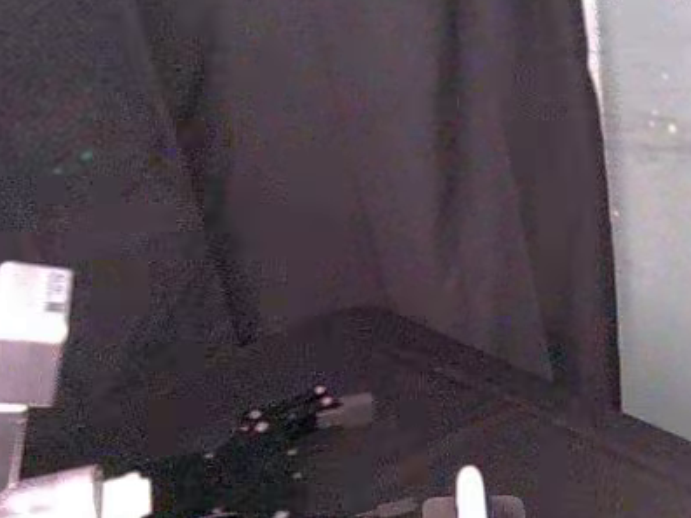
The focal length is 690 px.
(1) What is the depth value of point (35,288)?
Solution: Approx. 271 mm
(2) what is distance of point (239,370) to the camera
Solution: Approx. 789 mm
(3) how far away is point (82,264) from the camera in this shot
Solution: Approx. 754 mm
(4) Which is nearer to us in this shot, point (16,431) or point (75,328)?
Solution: Point (16,431)
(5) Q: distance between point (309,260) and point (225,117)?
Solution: Approx. 200 mm
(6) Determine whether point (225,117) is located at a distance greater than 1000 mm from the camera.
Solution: Nope
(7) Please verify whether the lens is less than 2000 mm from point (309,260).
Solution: Yep
